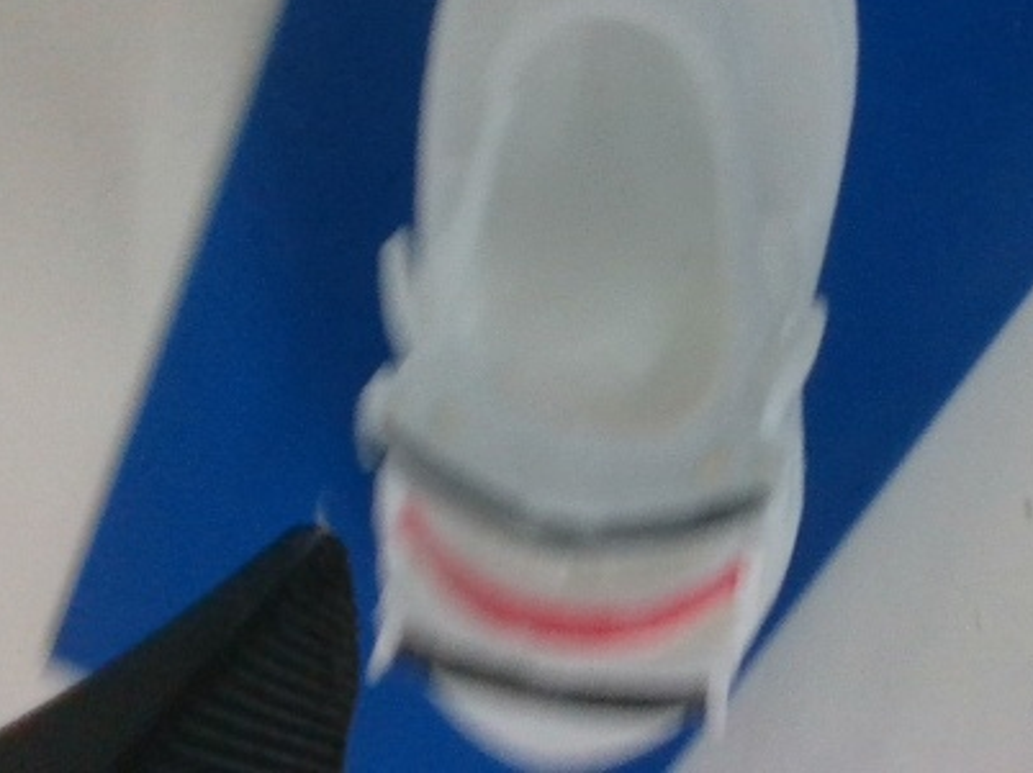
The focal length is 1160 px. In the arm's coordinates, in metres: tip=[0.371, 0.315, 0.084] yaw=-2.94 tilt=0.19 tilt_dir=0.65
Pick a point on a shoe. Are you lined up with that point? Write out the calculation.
Shoe: at (579, 412)
Going straight down, the gripper lands at: (743, 399)
Offset right in the image ~ -0.023 m
Offset up in the image ~ -0.002 m
Image right, in the arm's axes = (cos(yaw), sin(yaw)) = (cos(-2.94), sin(-2.94)) = (-0.980, -0.200)
Image up, in the arm's axes = (-sin(yaw), cos(yaw)) = (0.200, -0.980)
Move = offset right * image right + offset up * image up = -0.023 * (-0.980, -0.200) + (-0.002) * (0.200, -0.980) = (0.022, 0.007) m
New position = tip + move = (0.371, 0.315) + (0.022, 0.007) = (0.393, 0.322) m
Length of the move = sqrt(0.022**2 + 0.007**2) = 0.023 m
Lined up (within 0.02 m)? 0.023 >= 0.02, so no
